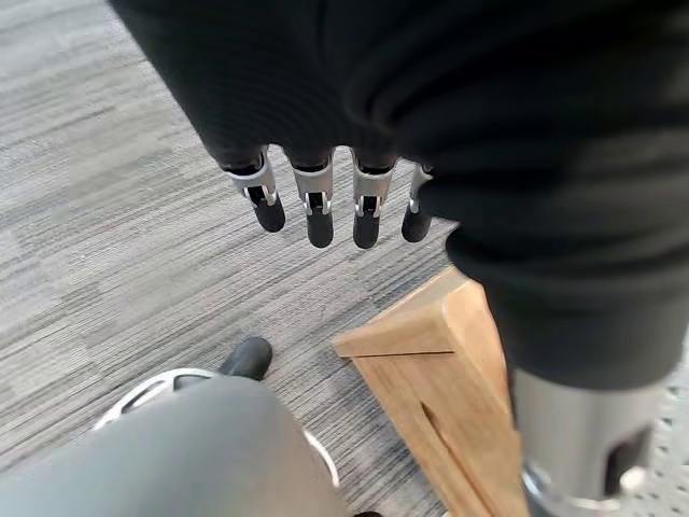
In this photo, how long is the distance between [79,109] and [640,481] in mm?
848

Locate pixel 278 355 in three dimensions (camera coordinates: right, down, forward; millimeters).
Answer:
(-124, 132, 569)

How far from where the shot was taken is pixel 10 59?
603 millimetres

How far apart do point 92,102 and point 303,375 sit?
0.626 meters

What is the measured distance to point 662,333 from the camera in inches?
2.27

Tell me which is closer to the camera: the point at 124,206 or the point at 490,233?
the point at 490,233

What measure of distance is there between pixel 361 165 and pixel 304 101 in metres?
0.075

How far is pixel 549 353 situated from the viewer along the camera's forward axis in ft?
0.219

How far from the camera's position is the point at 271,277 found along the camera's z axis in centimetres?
59.7

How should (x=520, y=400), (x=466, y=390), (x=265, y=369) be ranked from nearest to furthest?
(x=520, y=400) → (x=466, y=390) → (x=265, y=369)

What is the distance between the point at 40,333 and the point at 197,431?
50.9cm

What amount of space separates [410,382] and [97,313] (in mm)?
494

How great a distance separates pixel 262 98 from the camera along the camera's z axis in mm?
73

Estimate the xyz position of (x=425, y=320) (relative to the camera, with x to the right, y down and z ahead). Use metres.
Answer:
(0.056, 0.032, 0.255)

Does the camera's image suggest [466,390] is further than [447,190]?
Yes

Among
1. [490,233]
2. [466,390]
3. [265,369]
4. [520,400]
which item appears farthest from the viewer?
[265,369]

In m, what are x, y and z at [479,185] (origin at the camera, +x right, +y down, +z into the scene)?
(0.022, -0.016, 0.059)

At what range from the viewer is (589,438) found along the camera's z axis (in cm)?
7.3

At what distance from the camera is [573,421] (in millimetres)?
73

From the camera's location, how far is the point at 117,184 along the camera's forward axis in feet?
1.924

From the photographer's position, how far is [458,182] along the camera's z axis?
6.3cm

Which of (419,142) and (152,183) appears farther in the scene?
(152,183)

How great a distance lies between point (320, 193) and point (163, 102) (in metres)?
0.655
